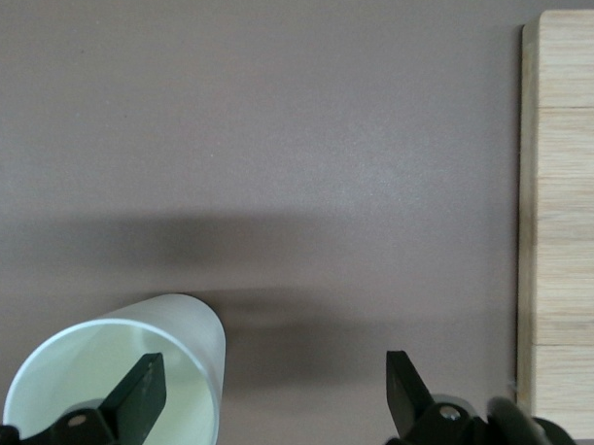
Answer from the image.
(1) Let me know the depth of the point at (493, 341). In centimetres, please.
Solution: 22.1 cm
(2) Let me know the depth of the point at (298, 130). In centimetres, please.
Solution: 21.3 cm
(3) Let me know the depth of the point at (139, 62). In centimetres, please.
Solution: 20.9 cm
(4) Let me know the depth of the point at (410, 368). In centimetres, please.
Solution: 13.0 cm
